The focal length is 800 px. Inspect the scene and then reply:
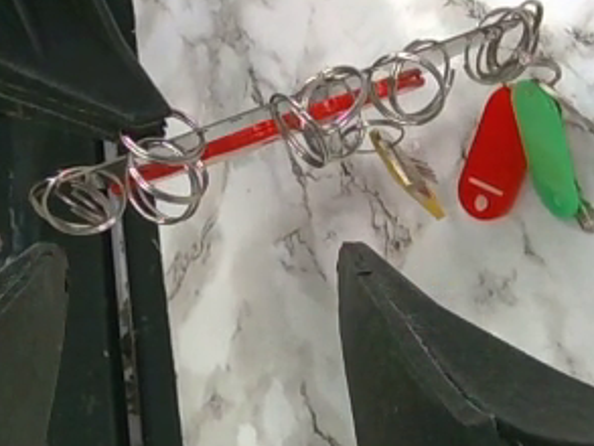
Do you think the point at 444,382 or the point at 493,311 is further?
the point at 493,311

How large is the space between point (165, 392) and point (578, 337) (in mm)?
176

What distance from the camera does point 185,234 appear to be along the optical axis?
36.4 centimetres

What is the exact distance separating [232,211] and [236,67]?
7.4 cm

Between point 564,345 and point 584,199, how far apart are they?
0.048 m

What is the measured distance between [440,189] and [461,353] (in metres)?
0.210

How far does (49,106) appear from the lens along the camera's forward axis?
0.666ft

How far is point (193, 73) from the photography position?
15.50 inches

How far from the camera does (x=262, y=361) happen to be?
32.1 cm

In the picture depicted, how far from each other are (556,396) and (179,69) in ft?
1.134

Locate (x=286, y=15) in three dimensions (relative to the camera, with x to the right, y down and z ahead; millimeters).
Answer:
(-5, -98, 370)

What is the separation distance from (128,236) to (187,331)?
0.226 feet

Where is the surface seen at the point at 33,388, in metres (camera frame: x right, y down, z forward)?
(-0.040, 0.025, 0.121)

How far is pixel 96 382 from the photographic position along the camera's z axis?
0.369 metres

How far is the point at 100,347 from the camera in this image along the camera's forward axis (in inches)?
14.78

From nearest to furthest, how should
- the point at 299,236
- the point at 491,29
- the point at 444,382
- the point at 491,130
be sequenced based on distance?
the point at 444,382
the point at 491,130
the point at 491,29
the point at 299,236

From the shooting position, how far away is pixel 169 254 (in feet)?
1.201

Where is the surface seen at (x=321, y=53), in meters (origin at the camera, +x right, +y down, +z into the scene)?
(0.010, -0.075, 0.351)

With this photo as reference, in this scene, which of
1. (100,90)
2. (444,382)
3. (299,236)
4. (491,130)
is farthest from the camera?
(299,236)

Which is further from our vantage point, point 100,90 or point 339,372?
point 339,372

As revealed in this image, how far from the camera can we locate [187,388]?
1.107 ft

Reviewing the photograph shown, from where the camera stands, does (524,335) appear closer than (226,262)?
Yes

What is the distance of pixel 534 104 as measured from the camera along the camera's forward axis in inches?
10.10
